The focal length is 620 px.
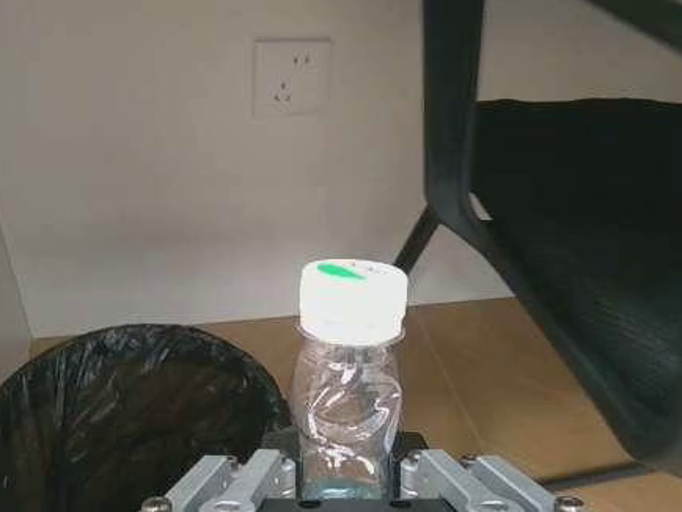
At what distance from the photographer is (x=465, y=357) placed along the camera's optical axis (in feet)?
3.29

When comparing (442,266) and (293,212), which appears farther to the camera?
(442,266)

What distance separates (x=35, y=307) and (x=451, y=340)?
2.128ft

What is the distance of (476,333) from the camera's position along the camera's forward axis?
3.457 feet

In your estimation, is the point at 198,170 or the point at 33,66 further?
the point at 198,170

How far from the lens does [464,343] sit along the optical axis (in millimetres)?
1026

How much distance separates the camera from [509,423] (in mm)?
907

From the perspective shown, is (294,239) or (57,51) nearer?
(57,51)

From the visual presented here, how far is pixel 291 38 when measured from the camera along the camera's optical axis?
2.424 ft

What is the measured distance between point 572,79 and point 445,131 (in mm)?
506

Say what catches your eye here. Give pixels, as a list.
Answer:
- black chair (632, 237)
- crumpled clear bottle (349, 371)
- black waste bin (115, 443)

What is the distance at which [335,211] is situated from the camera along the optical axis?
90.1cm

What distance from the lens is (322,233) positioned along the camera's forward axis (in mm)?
920

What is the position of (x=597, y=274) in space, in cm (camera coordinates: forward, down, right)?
(47.8, 1.5, 19.5)

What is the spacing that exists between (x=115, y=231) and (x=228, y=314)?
22.5cm

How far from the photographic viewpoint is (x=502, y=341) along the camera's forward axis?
1.04 metres

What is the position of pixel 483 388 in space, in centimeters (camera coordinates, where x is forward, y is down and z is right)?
(95.2, 20.7, 22.0)

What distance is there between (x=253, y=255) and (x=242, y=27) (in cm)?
32.4
